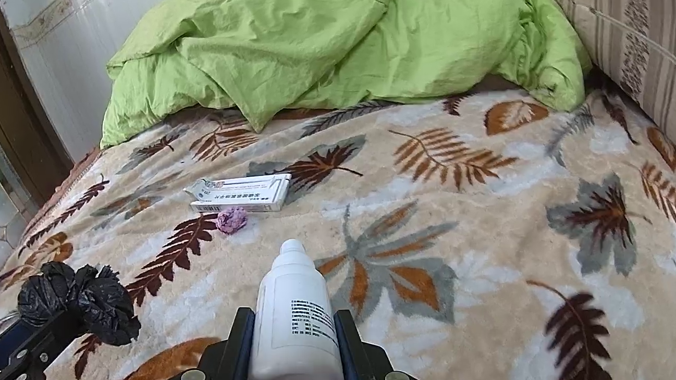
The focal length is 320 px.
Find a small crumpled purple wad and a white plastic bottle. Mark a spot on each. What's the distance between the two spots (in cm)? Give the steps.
Small crumpled purple wad: at (233, 221), depth ≈ 32.0 cm
White plastic bottle: at (297, 332), depth ≈ 9.5 cm
Gap in the image plane ≈ 7.3 cm
Depth gap = 32.0 - 9.5 = 22.5 cm
Total distance = sqrt(gap in the image plane^2 + depth gap^2) = sqrt(7.3^2 + 22.5^2) = 23.7 cm
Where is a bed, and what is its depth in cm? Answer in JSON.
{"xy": [531, 212], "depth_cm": 24.2}
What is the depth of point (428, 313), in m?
0.210
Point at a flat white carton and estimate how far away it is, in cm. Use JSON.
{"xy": [240, 194], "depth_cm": 35.8}
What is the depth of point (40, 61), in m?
0.762
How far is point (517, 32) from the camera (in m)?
0.405
